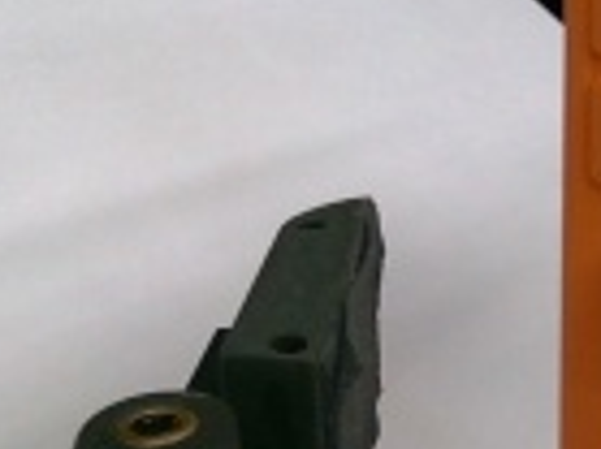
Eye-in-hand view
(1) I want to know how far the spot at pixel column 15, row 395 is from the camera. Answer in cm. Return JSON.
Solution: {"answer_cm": 23.5}
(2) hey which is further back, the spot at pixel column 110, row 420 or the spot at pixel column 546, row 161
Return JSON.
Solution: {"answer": "spot at pixel column 546, row 161"}
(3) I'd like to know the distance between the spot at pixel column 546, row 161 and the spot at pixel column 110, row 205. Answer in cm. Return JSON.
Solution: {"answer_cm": 21.0}
